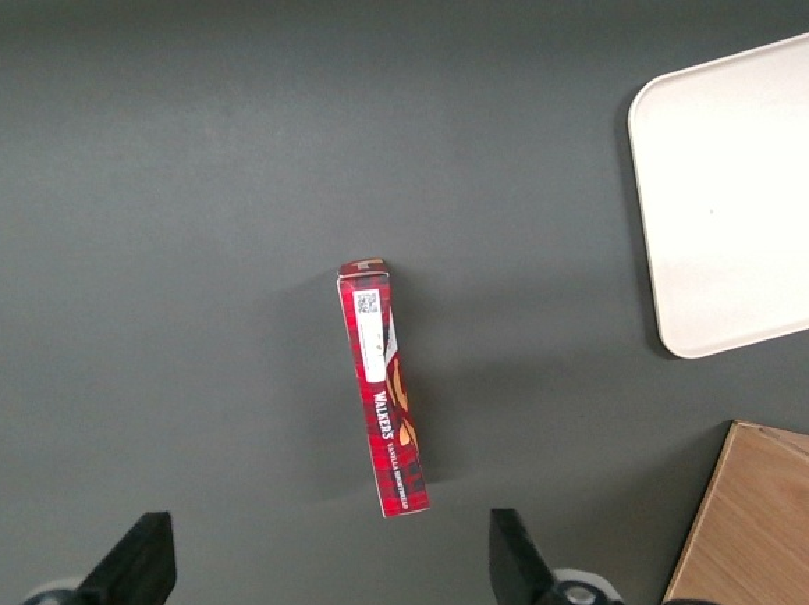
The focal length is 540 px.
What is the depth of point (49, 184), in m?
0.49
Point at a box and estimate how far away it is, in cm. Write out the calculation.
Pixel: (386, 409)
Edges: (360, 391), (402, 384)
Size in pixels = sqrt((402 - 360)^2 + (391 - 384)^2) = 43 px
True size: about 3.6 cm
Depth = focal length * true size / size in pixels = 540 * 3.6 / 43 = 45.2 cm
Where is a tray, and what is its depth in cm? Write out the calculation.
Pixel: (733, 194)
Edges: (717, 60), (717, 352)
Size in pixels = 352 - 60 = 292 px
True size: about 27.0 cm
Depth = focal length * true size / size in pixels = 540 * 27.0 / 292 = 49.9 cm
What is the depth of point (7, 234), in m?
0.50
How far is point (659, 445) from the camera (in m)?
0.56
